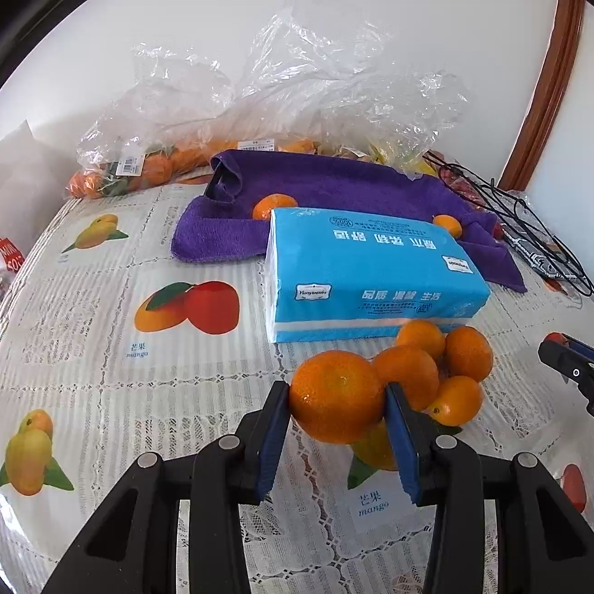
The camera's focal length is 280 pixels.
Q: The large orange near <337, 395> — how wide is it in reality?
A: Probably around 37 mm.
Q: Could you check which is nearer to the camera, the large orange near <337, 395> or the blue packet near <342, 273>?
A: Closer: the large orange
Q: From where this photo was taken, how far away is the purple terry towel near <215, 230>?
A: The depth is 200 mm.
